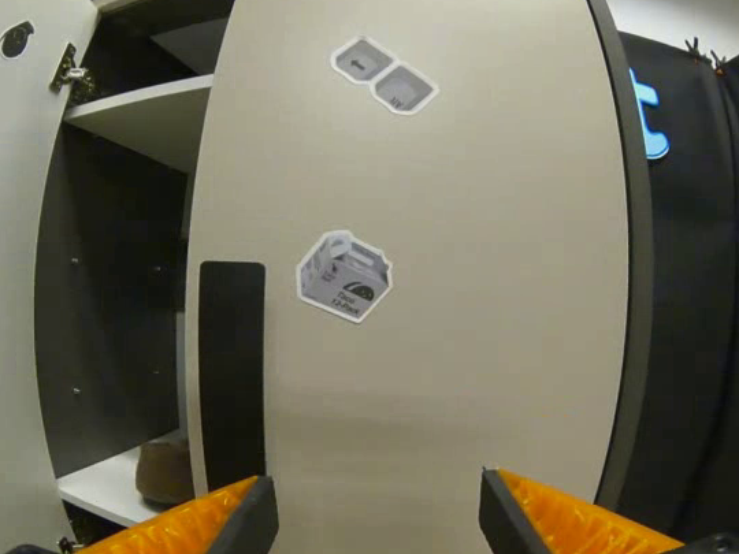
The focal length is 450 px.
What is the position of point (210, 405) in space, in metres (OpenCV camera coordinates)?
(-0.084, 0.076, 0.208)

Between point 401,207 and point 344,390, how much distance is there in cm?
12.0

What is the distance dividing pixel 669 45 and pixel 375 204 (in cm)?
120.2

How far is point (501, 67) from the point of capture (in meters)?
0.237

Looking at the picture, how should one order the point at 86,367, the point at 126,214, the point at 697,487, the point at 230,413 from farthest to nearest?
the point at 697,487, the point at 126,214, the point at 86,367, the point at 230,413

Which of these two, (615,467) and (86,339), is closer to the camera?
(615,467)

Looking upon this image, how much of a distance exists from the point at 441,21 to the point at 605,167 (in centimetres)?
15.2

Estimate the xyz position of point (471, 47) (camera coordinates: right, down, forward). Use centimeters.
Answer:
(6.5, -16.8, 23.9)

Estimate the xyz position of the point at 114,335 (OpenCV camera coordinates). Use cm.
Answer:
(-31.4, 8.1, 46.6)

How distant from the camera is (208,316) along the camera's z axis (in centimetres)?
21.1

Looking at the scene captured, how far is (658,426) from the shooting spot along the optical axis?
2.553 ft

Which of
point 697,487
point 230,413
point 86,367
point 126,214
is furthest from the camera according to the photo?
point 697,487

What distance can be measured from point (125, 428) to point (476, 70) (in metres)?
0.579

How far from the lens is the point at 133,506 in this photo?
0.327 metres

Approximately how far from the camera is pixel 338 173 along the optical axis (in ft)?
0.787

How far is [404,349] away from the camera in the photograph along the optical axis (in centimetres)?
23.5

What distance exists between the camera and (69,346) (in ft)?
1.271

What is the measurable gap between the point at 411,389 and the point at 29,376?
368 mm

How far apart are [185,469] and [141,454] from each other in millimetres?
49

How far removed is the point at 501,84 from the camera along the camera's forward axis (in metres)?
0.237

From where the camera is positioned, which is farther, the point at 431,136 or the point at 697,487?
the point at 697,487

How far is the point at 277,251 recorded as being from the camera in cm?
24.0
